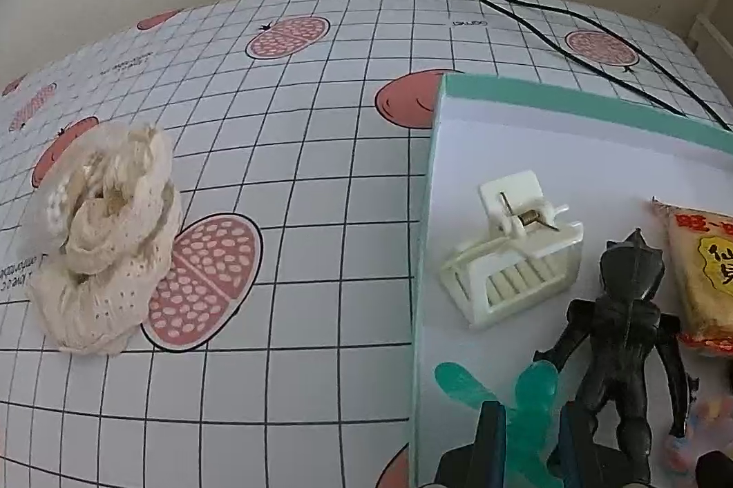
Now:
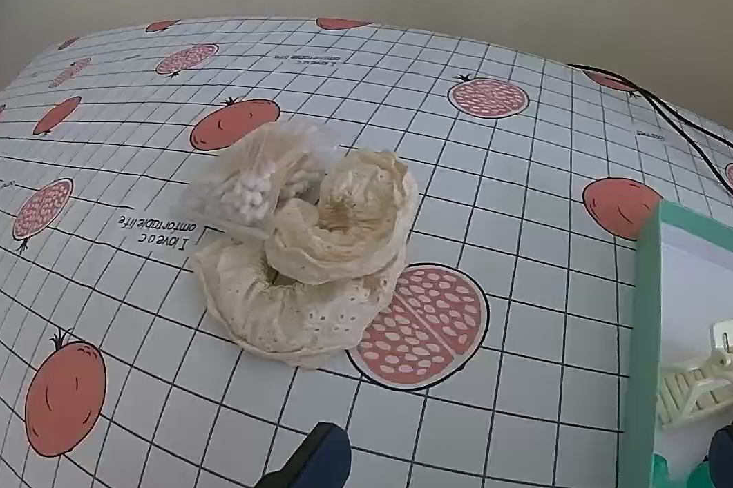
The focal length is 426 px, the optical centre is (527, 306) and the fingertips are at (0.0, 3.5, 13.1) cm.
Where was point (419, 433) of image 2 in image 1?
[203, 390]
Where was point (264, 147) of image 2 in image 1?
[64, 162]
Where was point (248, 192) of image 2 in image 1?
[49, 209]
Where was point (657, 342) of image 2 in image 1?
[426, 228]
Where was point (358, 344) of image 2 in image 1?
[147, 316]
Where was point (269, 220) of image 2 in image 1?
[66, 228]
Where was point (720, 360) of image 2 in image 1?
[499, 228]
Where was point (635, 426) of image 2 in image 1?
[414, 332]
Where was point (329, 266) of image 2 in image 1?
[95, 251]
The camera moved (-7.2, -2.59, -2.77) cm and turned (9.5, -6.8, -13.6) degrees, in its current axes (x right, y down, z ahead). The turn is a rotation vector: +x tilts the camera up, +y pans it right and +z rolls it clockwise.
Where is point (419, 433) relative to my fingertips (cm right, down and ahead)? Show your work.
Same point in image 1: (203, 390)
Lens distortion: too large to triangulate
Estimated depth ≈ 16.3 cm
Right of the camera ≈ -4.3 cm
Down from the camera ≈ 5.1 cm
From the fingertips = (right, down, depth) - fingertips = (-4.3, 5.1, 16.3) - (0.0, 3.5, 13.1) = (-4.3, 1.6, 3.2) cm
If I closed now, would that point be between the fingertips? no
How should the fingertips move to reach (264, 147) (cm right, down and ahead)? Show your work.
Same point in image 1: (64, 162)
Lens distortion: too large to triangulate
Estimated depth ≈ 18.0 cm
Right of the camera ≈ -13.7 cm
Down from the camera ≈ -8.3 cm
From the fingertips = (right, down, depth) - fingertips = (-13.7, -8.3, 18.0) - (0.0, 3.5, 13.1) = (-13.7, -11.8, 4.9) cm
If I closed now, would that point be between the fingertips? no
